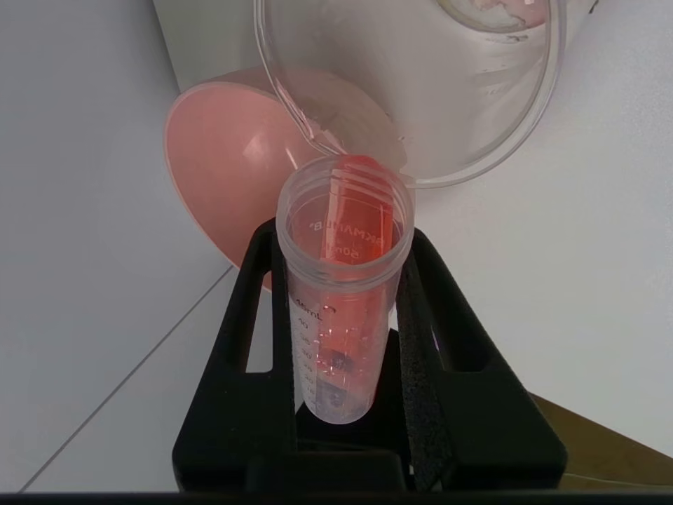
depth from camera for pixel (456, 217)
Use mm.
284 millimeters
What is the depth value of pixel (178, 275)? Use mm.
396 millimeters
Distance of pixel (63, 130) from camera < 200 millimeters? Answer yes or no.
no
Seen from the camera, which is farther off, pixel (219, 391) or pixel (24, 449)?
pixel (24, 449)
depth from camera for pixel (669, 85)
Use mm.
184 millimeters
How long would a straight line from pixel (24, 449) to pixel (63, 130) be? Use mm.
229 millimeters
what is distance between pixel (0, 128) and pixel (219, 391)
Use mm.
239 millimeters
